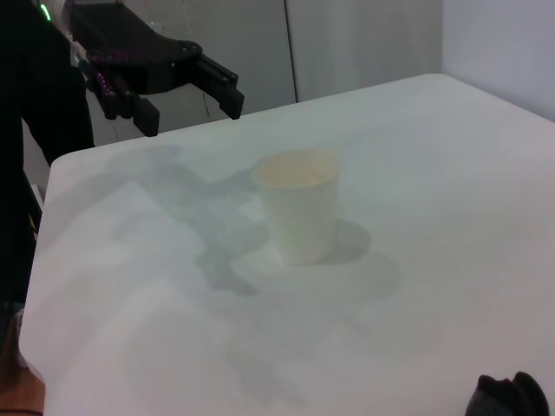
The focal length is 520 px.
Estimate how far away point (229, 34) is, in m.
1.99
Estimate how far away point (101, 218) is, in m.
0.55
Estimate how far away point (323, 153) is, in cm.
44.8
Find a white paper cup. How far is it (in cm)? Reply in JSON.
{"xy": [309, 198], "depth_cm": 40.7}
